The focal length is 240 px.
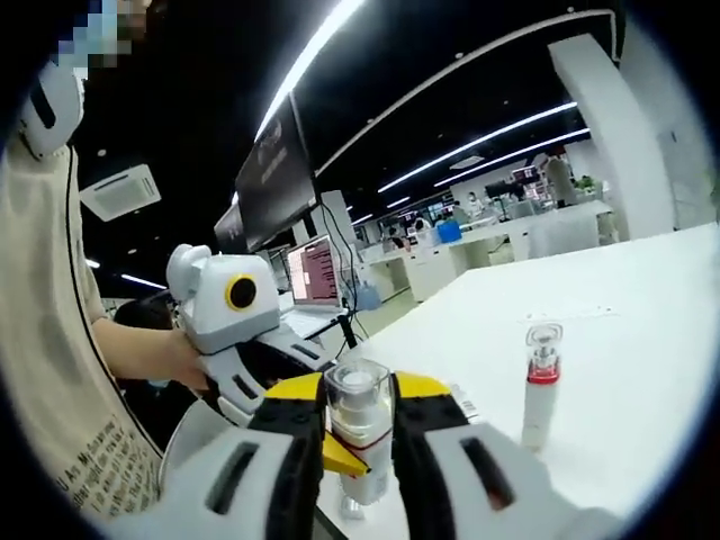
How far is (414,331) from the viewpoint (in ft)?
2.321

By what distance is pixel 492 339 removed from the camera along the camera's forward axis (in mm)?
476

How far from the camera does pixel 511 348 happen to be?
404 mm

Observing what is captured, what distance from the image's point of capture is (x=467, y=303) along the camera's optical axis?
0.762m

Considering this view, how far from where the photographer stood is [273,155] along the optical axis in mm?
616

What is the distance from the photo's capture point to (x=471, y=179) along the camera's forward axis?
190.84 inches

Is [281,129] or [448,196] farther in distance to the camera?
[448,196]

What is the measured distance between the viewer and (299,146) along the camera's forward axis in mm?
515

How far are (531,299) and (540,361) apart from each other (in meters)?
0.515

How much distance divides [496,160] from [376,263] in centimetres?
382.3

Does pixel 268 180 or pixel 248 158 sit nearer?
pixel 268 180

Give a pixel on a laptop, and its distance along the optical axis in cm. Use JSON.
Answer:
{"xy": [313, 276], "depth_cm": 79.5}

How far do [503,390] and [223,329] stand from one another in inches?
16.00

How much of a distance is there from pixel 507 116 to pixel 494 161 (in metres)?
1.580

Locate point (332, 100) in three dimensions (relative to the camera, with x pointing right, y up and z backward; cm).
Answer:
(-29.9, 197.0, -224.1)

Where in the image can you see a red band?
(540,377)

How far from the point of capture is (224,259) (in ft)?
0.506

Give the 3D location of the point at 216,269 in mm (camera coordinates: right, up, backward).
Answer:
(-97, 0, -142)

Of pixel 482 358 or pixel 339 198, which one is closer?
pixel 482 358
